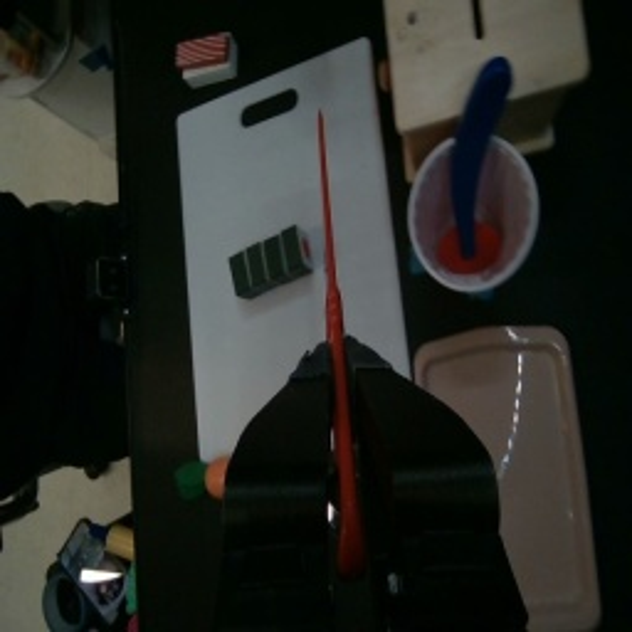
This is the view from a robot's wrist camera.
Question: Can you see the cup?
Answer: yes

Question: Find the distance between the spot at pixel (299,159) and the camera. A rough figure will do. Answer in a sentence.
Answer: I'd say 484 mm.

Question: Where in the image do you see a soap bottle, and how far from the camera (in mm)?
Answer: This photo doesn't show any soap bottle.

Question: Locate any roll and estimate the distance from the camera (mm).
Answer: (270,262), 445 mm

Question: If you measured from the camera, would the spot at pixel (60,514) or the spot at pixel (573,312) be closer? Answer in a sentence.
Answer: I'd say the spot at pixel (573,312).

